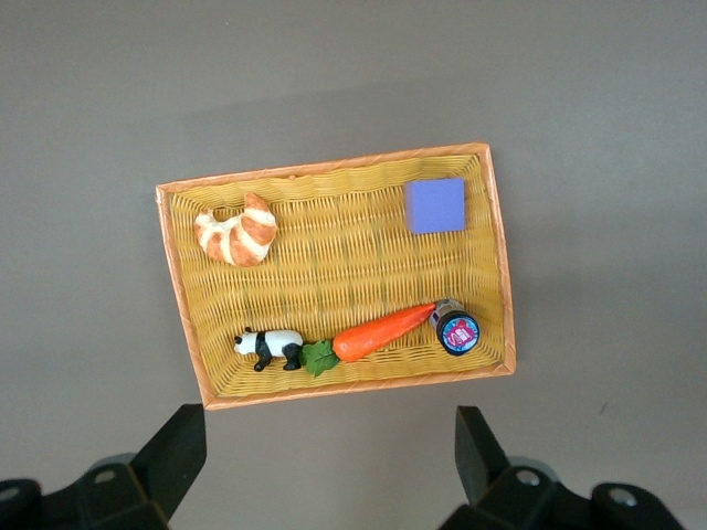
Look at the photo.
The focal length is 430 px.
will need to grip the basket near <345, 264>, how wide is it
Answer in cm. I'd put it at 28.0cm.
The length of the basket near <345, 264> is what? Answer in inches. It measures roughly 15.6in.
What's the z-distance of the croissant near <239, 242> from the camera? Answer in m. I'd estimate 0.516m.
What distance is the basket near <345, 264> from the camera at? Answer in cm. The basket near <345, 264> sits about 56.9cm away.
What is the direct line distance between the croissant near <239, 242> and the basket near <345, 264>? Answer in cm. My estimate is 14.0cm.
